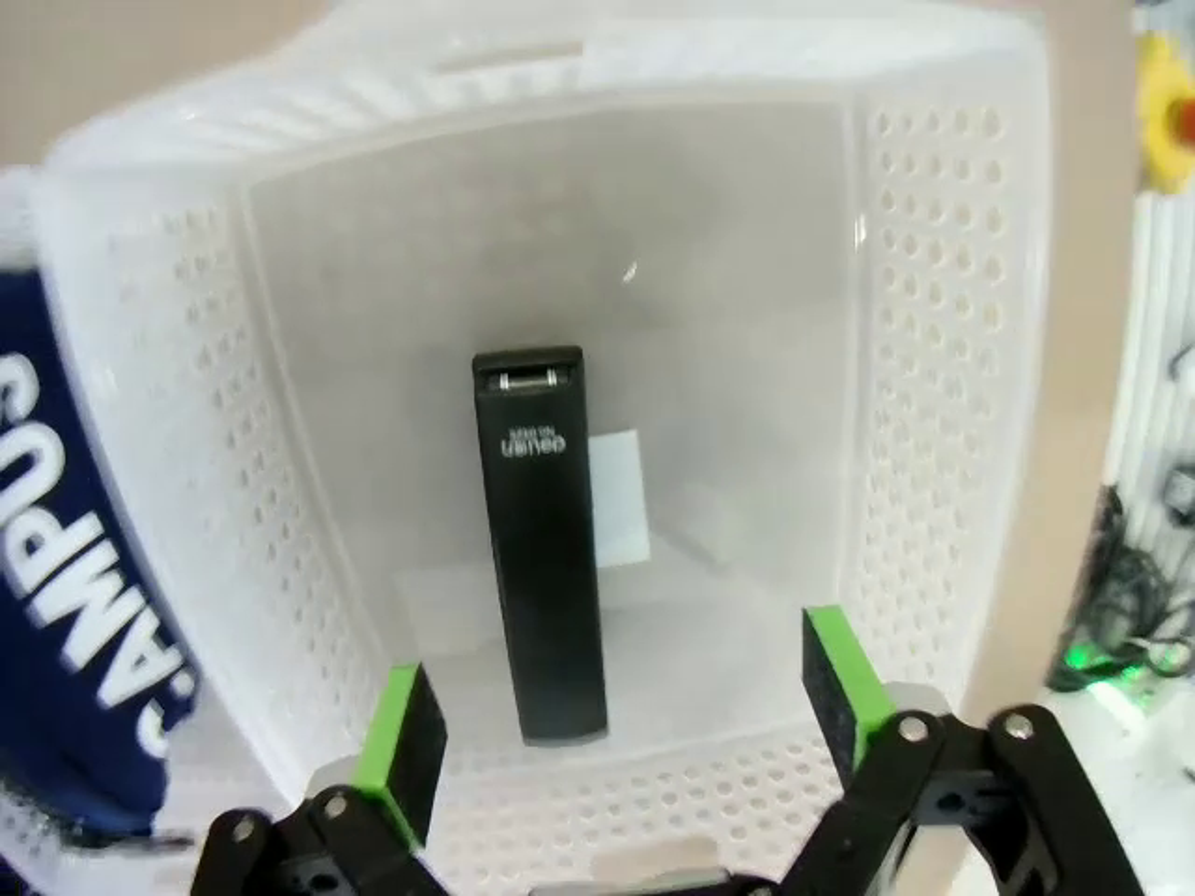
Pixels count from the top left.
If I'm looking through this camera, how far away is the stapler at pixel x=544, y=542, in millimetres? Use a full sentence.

The stapler at pixel x=544, y=542 is at a depth of 178 mm.

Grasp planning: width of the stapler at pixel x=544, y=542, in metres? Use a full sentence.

To grasp the stapler at pixel x=544, y=542, the gripper must open about 0.027 m.

